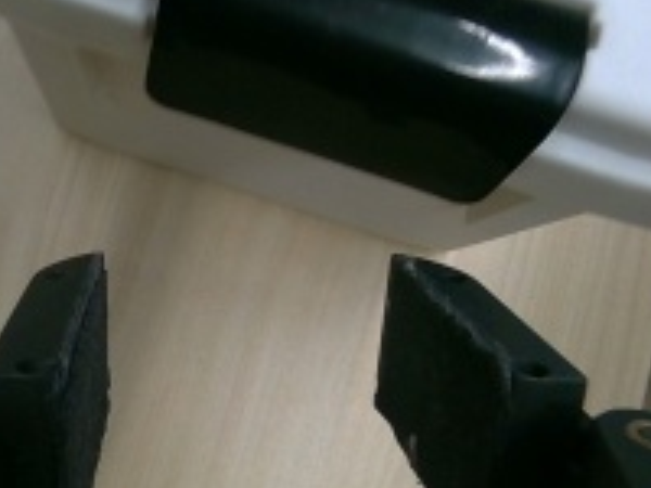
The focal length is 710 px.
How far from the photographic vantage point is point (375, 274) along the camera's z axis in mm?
262

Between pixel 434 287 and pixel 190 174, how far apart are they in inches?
6.64

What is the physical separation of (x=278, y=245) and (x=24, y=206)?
91 millimetres

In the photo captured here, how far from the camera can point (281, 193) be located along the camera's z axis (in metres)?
0.24

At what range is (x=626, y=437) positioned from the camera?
0.241 feet

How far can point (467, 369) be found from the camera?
0.09 metres

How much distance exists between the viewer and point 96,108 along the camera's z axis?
0.20 meters

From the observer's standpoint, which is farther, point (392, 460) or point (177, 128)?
point (392, 460)

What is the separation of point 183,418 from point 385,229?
0.309 feet

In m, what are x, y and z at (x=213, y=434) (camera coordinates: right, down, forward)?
(-0.039, 0.065, 0.238)

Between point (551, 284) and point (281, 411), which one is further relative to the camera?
point (551, 284)

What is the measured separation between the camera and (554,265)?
282mm

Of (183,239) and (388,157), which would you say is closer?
(388,157)

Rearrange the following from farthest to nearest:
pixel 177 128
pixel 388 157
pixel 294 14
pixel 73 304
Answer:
pixel 177 128
pixel 388 157
pixel 294 14
pixel 73 304

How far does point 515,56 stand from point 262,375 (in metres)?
0.15

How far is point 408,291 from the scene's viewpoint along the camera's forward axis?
3.93 inches

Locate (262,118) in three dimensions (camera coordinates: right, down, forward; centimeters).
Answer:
(-1.2, -2.3, 13.1)

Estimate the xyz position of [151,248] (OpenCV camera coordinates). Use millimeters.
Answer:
(-62, 2, 243)

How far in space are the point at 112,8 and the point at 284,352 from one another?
0.15 meters

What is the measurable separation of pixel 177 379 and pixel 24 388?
0.577ft

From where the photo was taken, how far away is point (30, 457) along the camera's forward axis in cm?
6.7

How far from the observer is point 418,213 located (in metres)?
0.22

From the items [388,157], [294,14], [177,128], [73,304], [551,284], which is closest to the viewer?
[73,304]
